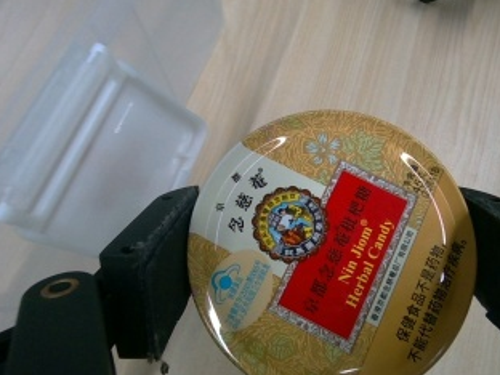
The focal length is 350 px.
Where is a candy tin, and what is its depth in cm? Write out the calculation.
Location: (334, 249)
Edges: (189, 243), (475, 243)
Span in the image = 475 − 189 = 286 px
True span ≈ 6.6 cm
Depth = focal length × true span / span in the image = 350 × 6.6 / 286 = 8.1 cm
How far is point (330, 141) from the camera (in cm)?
8.3
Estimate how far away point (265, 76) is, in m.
0.230
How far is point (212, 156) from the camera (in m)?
0.210
